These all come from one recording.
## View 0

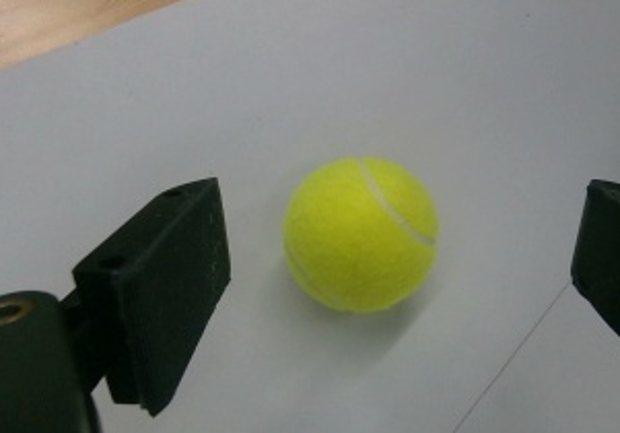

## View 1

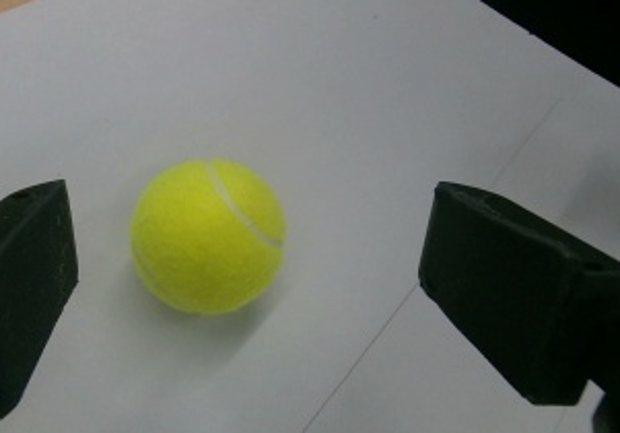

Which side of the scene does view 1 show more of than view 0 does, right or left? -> Right
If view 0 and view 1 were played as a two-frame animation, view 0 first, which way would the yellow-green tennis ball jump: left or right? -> Left
